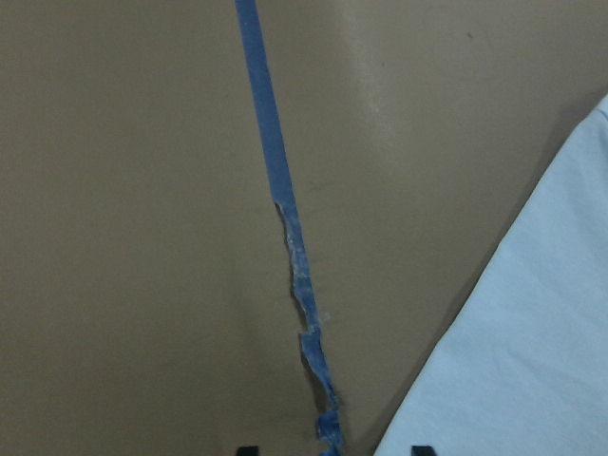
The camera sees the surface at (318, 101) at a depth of 213 millimeters.
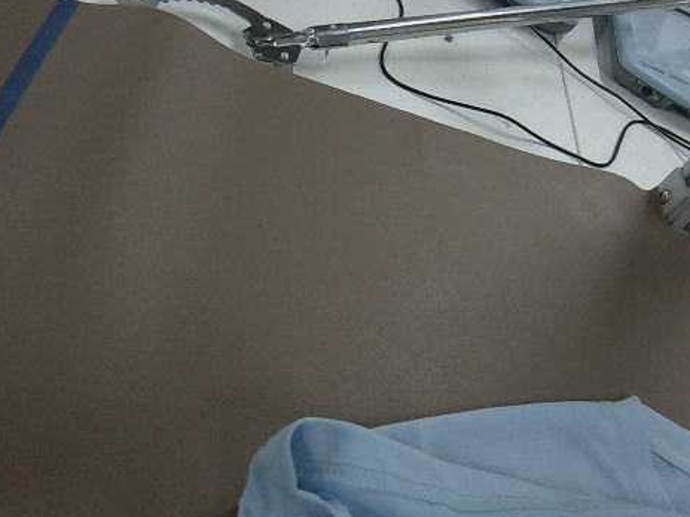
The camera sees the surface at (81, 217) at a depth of 292 millimeters.
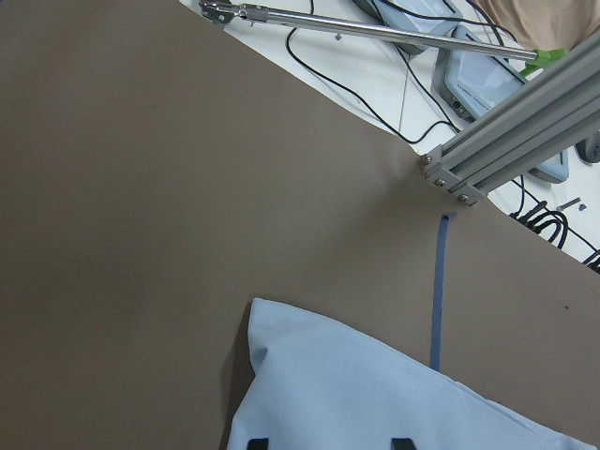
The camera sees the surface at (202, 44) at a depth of 364 millimeters.
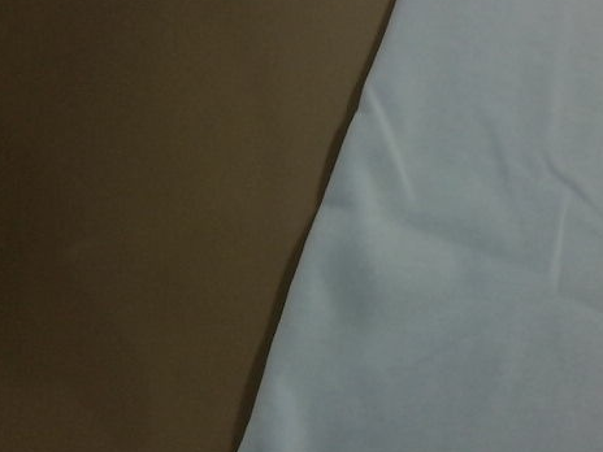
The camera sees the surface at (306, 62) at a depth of 181 millimeters.
